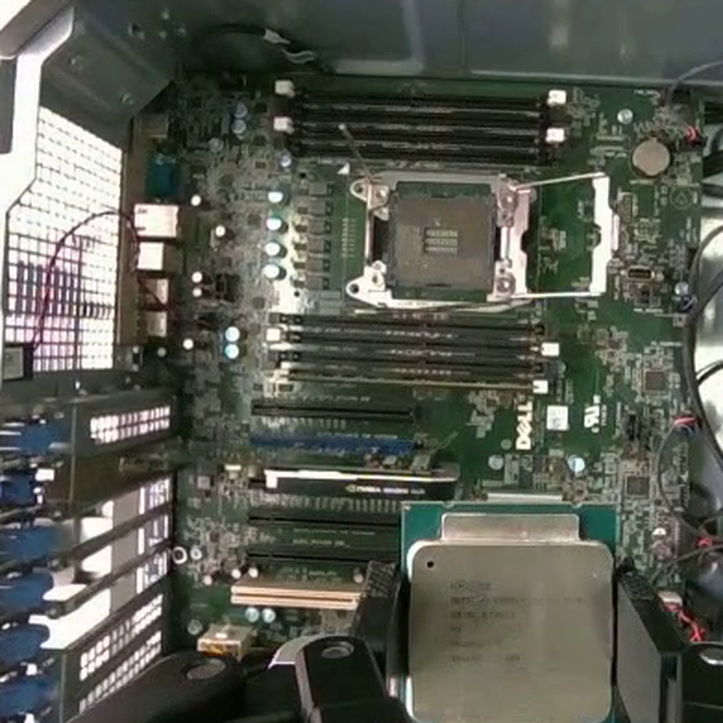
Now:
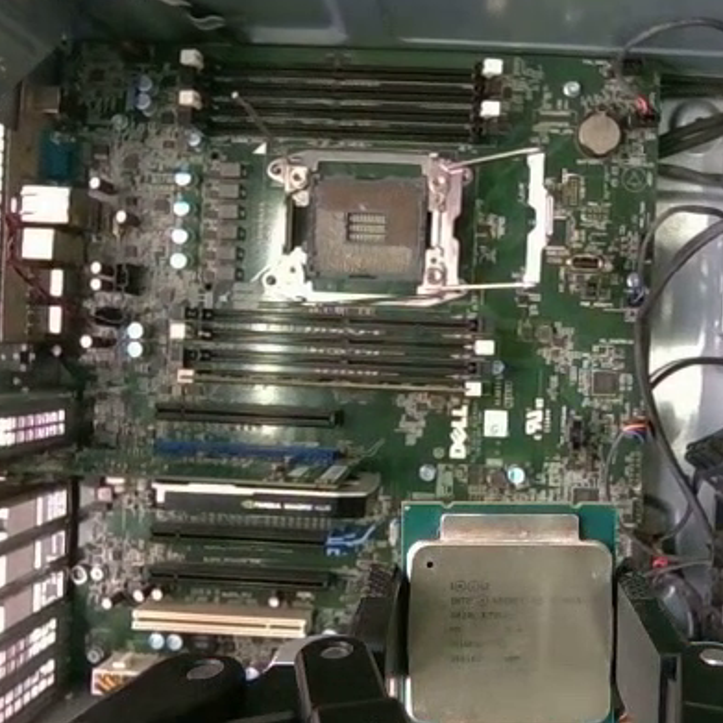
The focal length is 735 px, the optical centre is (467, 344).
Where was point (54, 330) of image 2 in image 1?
[160, 333]
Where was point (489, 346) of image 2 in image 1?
[554, 348]
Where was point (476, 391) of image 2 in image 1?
[543, 388]
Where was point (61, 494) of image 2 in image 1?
[163, 483]
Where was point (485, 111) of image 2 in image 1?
[550, 137]
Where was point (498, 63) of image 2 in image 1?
[562, 94]
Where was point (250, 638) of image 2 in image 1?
[335, 612]
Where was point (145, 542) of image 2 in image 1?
[239, 526]
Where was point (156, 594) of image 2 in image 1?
[252, 572]
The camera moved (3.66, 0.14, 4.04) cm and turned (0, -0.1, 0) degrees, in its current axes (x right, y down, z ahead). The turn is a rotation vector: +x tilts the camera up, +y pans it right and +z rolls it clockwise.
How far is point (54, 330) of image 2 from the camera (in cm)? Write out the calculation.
Match in image 1: (160, 333)
Lens distortion: small
With the camera's turn undone = (160, 333) rotated by (0, 0.1, 0) degrees = (162, 333)
Shift in x = 162 - 54 = 108 px
Pixels from centre = 162 - 467 = -305 px
Depth = (focal length × move right - pixels from centre × move ahead) / shift = (735 × 3.66 - (-305) × 4.04) / 108 = (2690.1 - (-1232.2)) / 108 = 3922.3 / 108 = 36.3 cm
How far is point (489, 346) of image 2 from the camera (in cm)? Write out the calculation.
Match in image 1: (554, 348)
Lens distortion: small
With the camera's turn undone = (554, 348) rotated by (0, 0.1, 0) degrees = (555, 348)
Shift in x = 555 - 489 = 66 px
Pixels from centre = 555 - 467 = 88 px
Depth = (focal length × move right - pixels from centre × move ahead) / shift = (735 × 3.66 - 88 × 4.04) / 66 = (2690.1 - 355.52) / 66 = 2334.58 / 66 = 35.4 cm
